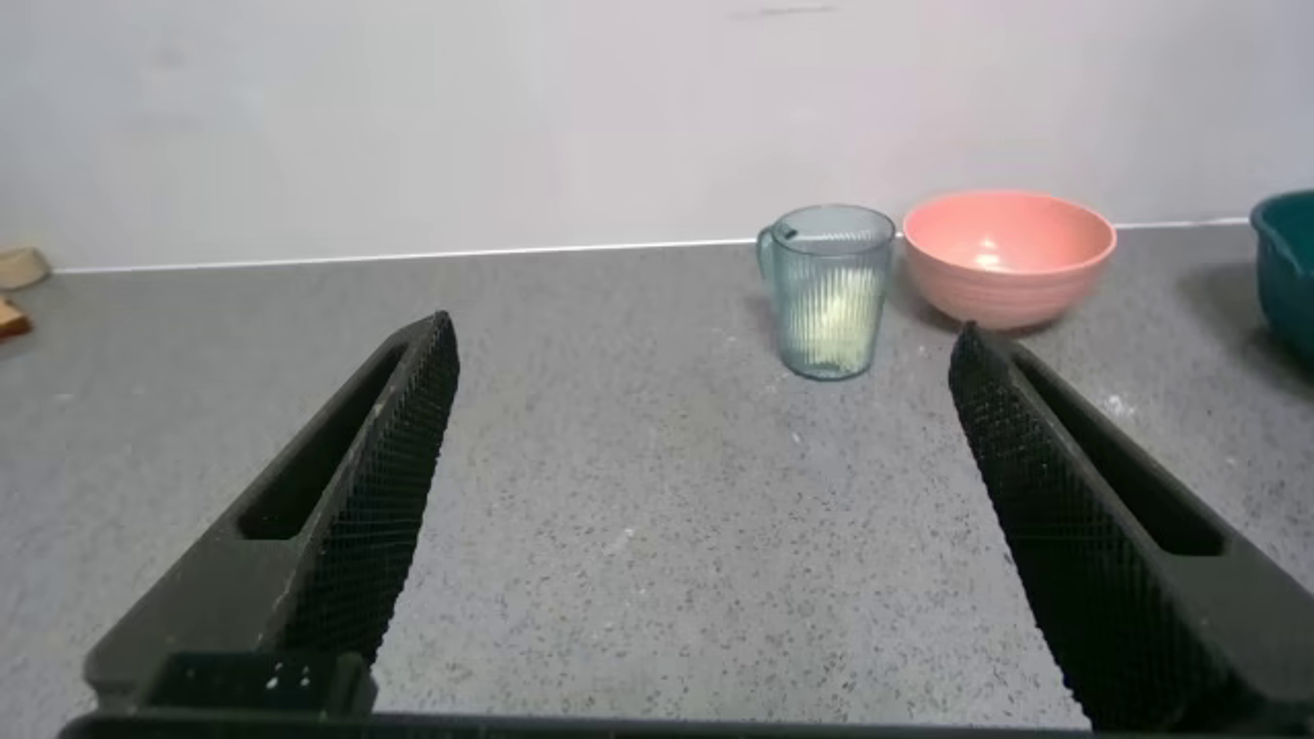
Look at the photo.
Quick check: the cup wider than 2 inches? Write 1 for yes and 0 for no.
1
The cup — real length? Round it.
5 inches
